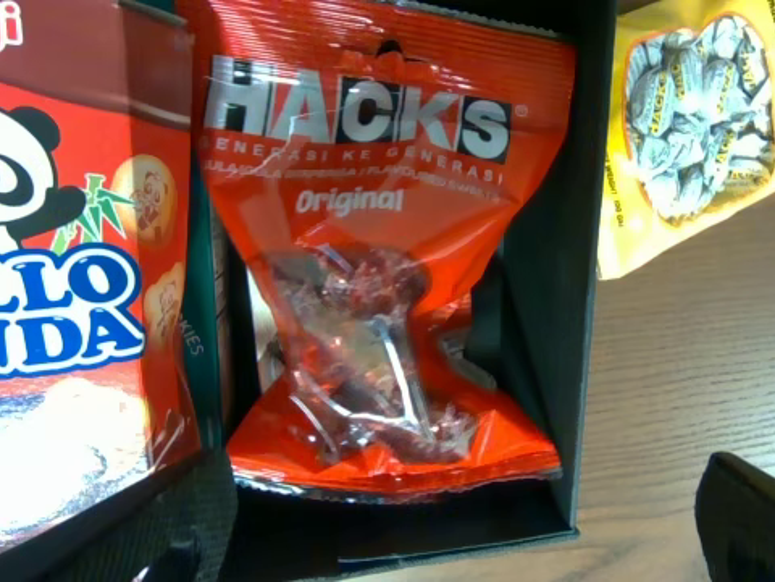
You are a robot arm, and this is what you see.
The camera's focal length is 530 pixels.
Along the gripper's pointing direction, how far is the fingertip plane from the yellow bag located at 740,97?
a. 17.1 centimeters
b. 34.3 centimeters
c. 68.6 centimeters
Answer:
a
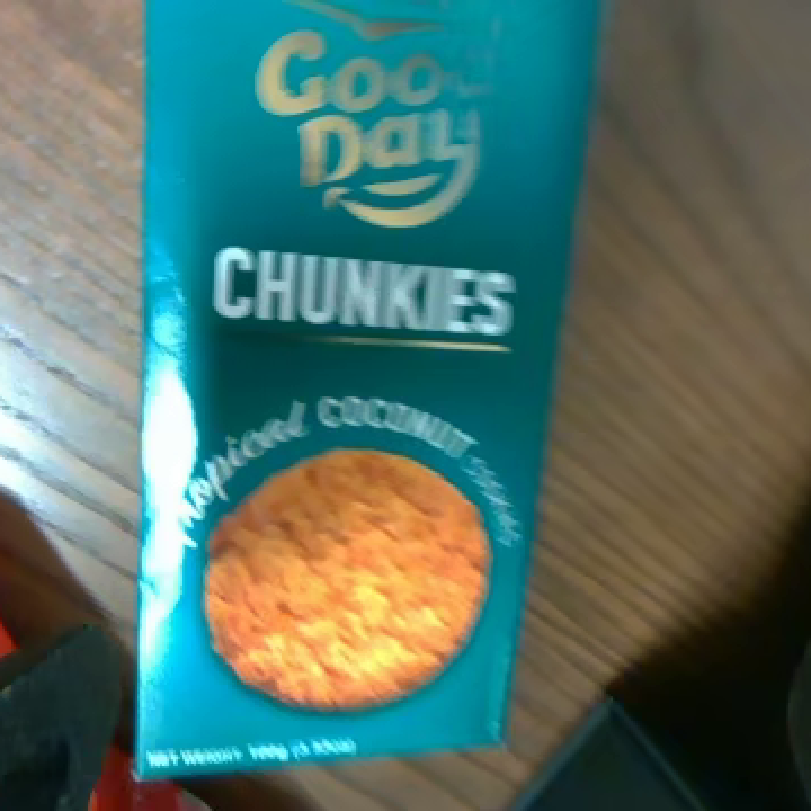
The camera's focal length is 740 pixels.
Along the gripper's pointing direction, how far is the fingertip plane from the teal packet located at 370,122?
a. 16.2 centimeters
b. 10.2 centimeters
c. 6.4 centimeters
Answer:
c
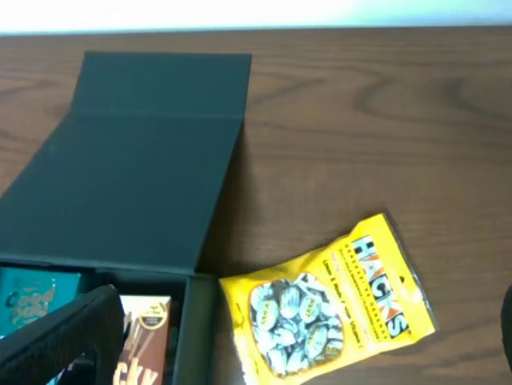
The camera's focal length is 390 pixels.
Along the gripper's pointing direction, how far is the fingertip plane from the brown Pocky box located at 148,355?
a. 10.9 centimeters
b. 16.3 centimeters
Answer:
b
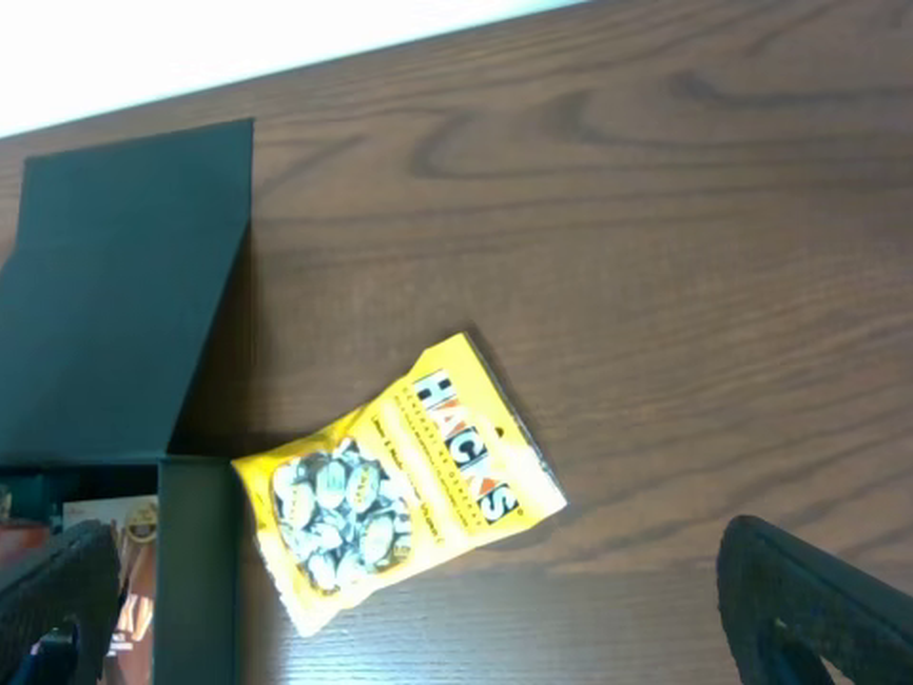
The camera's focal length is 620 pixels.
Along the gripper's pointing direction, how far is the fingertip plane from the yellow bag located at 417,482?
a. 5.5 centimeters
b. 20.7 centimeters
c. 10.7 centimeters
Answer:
b
